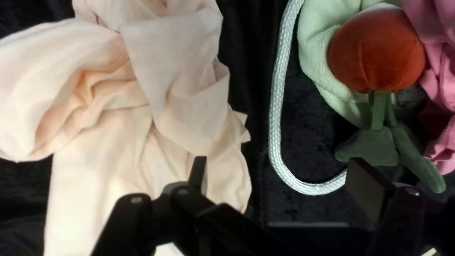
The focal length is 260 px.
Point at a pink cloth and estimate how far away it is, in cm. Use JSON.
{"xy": [430, 13], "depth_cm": 19.3}
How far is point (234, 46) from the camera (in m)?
0.264
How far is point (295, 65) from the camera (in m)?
0.281
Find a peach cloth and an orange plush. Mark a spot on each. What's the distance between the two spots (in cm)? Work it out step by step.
Peach cloth: pixel (114, 75), depth ≈ 20.3 cm
Orange plush: pixel (376, 52), depth ≈ 21.2 cm
Difference in the image plane ≈ 21.0 cm
Depth difference = 21.2 - 20.3 = 0.9 cm
Total distance = √(difference in the image plane² + depth difference²) = √(21.0² + 0.9²) = 21.0 cm
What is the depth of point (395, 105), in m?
0.256
